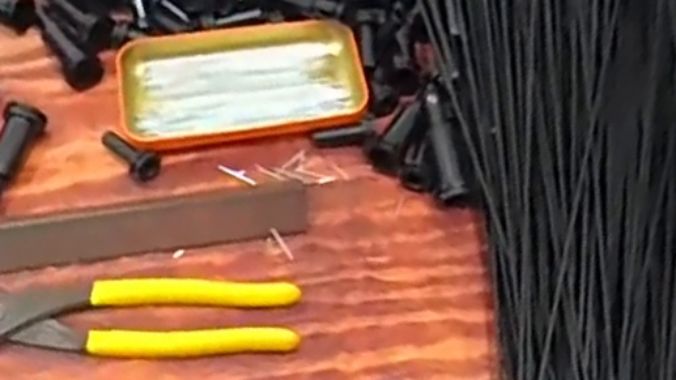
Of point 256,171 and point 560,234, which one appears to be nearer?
point 560,234

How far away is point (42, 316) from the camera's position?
1.528 feet

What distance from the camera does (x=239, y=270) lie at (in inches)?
19.37

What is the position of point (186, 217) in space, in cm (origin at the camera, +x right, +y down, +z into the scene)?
(-8.5, 1.5, 50.2)

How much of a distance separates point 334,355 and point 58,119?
0.225 m

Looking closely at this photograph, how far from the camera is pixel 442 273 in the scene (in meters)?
0.497

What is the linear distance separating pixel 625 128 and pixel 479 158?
8.2 cm

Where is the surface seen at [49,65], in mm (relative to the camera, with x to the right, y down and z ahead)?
(-183, -79, 571)

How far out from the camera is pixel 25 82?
558 millimetres

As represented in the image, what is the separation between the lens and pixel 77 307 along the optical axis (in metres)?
0.467

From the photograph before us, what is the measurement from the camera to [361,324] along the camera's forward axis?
479mm

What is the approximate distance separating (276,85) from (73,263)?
6.61 inches

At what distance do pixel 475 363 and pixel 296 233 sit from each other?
122 millimetres

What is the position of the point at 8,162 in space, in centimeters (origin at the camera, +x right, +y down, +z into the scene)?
(-18.8, -1.6, 51.3)

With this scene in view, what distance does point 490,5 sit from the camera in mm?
553

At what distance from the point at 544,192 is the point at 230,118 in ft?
0.629

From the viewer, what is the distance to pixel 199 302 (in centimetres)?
47.5

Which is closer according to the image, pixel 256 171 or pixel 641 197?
pixel 641 197

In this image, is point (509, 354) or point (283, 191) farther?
point (283, 191)

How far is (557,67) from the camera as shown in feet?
1.722

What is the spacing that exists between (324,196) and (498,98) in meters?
0.117
